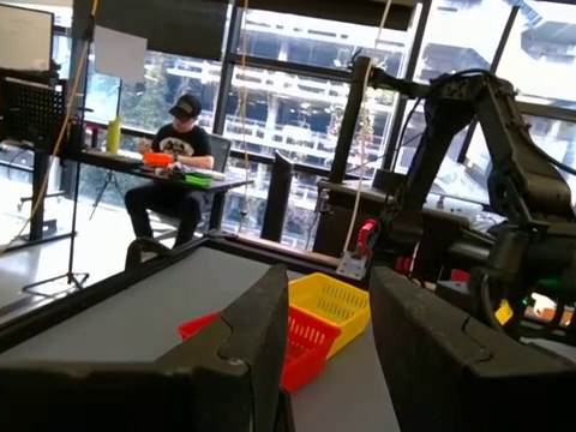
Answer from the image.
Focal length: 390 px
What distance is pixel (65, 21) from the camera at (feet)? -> 9.1ft
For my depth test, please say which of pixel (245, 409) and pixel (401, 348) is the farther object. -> Pixel (401, 348)
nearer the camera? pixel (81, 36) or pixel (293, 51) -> Pixel (81, 36)
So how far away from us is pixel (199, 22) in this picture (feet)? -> 9.6ft
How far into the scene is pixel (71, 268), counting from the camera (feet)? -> 7.8ft
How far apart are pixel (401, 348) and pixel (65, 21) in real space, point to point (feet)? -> 11.4ft
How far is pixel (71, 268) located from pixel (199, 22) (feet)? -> 6.5ft
